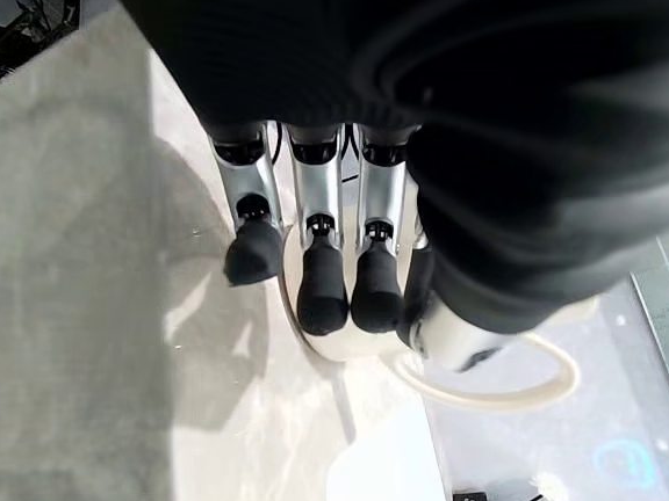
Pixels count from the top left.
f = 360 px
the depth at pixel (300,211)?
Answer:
151 millimetres
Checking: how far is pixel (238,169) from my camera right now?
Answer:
123 millimetres
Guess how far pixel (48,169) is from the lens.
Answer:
122 millimetres
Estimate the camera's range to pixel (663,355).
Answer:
464 millimetres
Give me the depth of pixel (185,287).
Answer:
127 millimetres
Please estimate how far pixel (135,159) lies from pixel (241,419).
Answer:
96 millimetres
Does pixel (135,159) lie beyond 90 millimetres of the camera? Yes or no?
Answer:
yes
